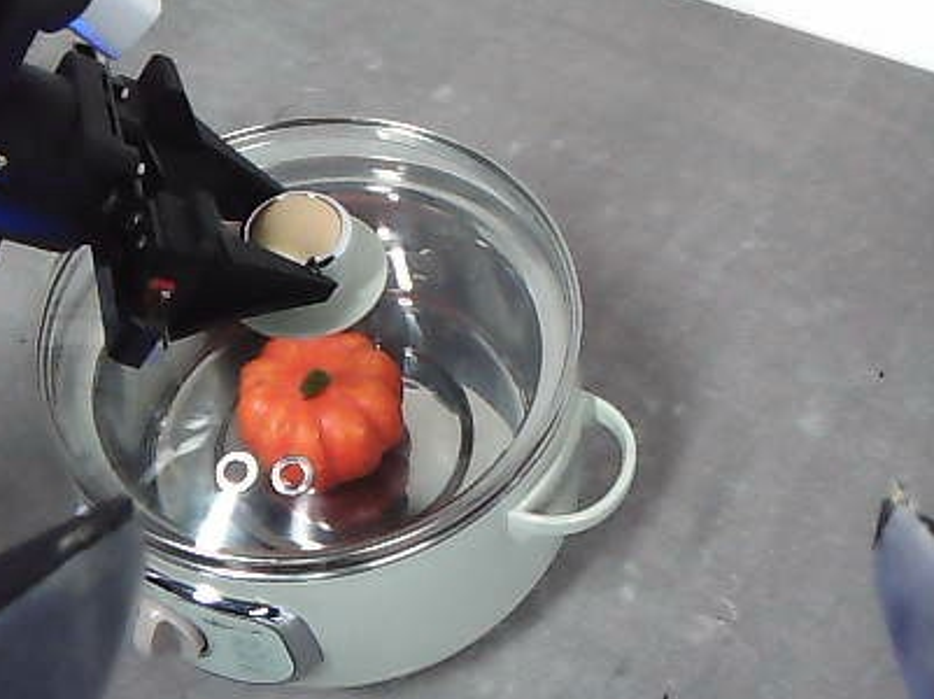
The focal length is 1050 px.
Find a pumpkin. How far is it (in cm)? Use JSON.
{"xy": [320, 406], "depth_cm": 48.4}
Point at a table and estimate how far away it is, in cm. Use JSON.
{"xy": [846, 352], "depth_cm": 63.3}
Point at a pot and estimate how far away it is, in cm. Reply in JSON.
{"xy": [425, 581], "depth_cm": 42.8}
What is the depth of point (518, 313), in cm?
52.0
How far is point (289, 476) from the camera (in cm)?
48.6
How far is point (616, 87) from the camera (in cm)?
78.4
